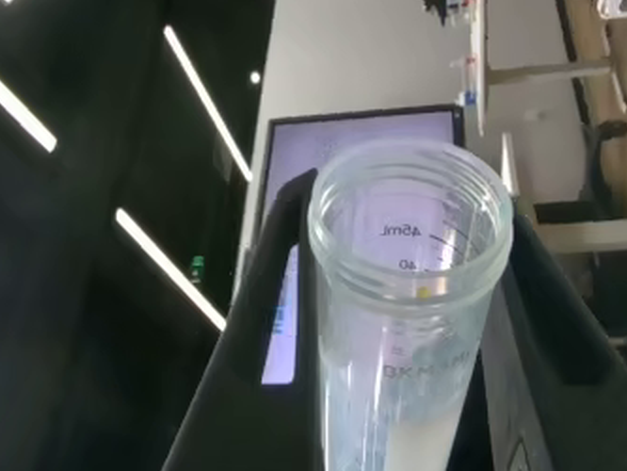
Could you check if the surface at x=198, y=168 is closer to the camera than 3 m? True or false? false
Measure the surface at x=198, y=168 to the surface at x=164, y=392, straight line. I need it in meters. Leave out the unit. 1.679
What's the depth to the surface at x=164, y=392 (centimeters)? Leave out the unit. 427.2
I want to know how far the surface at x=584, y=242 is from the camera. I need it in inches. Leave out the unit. 60.2
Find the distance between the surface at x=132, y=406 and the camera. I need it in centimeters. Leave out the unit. 404.2
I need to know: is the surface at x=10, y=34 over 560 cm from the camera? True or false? false
